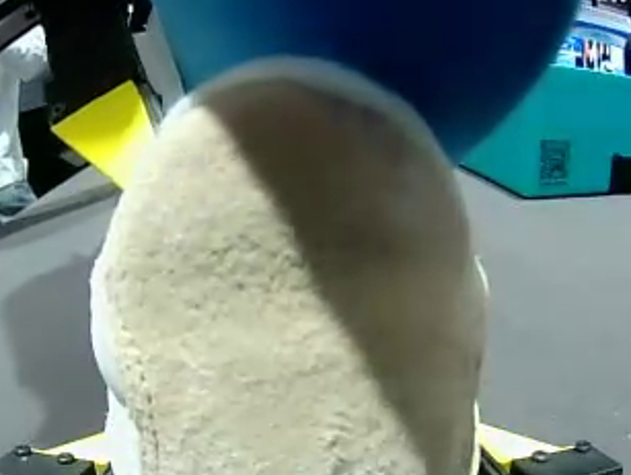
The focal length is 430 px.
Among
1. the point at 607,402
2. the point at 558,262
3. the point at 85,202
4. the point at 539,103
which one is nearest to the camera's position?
the point at 607,402

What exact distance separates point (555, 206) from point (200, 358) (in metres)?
0.421

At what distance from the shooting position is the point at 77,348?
208mm

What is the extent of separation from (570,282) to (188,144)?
26.4 centimetres

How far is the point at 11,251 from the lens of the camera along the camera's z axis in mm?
366

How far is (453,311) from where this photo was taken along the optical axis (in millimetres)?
61

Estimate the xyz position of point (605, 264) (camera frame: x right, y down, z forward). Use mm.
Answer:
(208, 15, 263)

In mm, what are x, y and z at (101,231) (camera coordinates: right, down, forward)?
(-213, -9, 400)

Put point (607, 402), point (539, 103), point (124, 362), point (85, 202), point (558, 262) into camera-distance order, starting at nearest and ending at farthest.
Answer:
point (124, 362), point (607, 402), point (558, 262), point (539, 103), point (85, 202)

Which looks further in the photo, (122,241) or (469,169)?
(469,169)

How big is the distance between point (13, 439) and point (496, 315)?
24.5 cm

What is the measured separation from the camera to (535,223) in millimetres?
347

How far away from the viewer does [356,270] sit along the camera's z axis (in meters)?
0.057

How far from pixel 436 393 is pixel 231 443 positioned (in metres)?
0.030

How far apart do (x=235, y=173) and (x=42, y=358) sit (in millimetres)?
213

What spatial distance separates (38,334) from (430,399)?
9.87 inches

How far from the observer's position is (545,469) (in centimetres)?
6.8

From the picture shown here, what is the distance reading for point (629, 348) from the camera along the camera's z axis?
17.4 cm

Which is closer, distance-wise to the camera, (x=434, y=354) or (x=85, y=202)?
(x=434, y=354)

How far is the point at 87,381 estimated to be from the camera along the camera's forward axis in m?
0.181

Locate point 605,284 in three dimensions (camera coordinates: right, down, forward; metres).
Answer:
(0.188, 0.027, 0.237)

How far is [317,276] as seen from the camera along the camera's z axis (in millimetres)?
56

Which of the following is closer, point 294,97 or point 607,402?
point 294,97
